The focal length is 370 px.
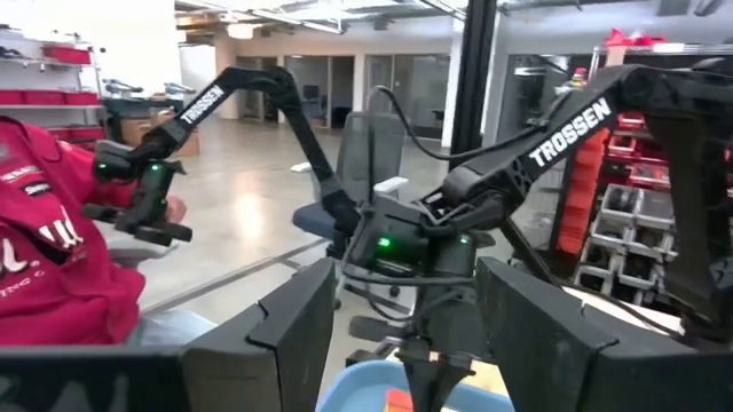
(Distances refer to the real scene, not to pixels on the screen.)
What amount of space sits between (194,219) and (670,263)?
3.463 metres

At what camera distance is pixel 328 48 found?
18.378 feet

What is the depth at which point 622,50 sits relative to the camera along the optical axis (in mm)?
2799

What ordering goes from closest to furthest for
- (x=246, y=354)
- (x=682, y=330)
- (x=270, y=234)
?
1. (x=246, y=354)
2. (x=682, y=330)
3. (x=270, y=234)

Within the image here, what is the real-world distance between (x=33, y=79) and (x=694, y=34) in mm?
8386

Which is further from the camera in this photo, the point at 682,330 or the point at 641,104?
the point at 682,330

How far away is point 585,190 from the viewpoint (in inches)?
88.76

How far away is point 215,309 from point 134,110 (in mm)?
5069

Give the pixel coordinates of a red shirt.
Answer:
(57, 240)

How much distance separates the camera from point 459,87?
0.556 m

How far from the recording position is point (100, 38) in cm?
544.7

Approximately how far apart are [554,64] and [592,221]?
316.3cm

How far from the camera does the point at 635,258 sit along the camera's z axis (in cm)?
187.3

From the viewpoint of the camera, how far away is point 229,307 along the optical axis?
2037mm

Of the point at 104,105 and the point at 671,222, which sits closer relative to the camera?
the point at 671,222

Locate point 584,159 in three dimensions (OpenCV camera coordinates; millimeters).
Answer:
(1329, -295, 2253)

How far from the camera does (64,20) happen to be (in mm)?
5302

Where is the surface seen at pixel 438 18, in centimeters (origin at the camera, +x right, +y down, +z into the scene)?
(98.4, -268.4, 520.9)
